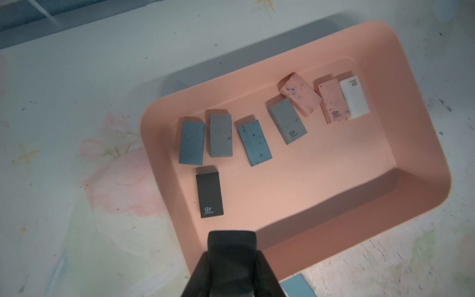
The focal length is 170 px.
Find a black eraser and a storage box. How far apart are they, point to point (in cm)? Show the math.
Black eraser: pixel (209, 195), depth ~ 18.0 cm
Storage box: pixel (321, 185), depth ~ 19.6 cm
Offset in the image plane ~ 13.0 cm
Depth offset = 19.6 - 18.0 = 1.6 cm
Total distance = sqrt(offset in the image plane**2 + depth offset**2) = sqrt(13.0**2 + 1.6**2) = 13.1 cm
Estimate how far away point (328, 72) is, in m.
0.201
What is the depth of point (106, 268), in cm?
18.0
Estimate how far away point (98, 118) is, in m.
0.186
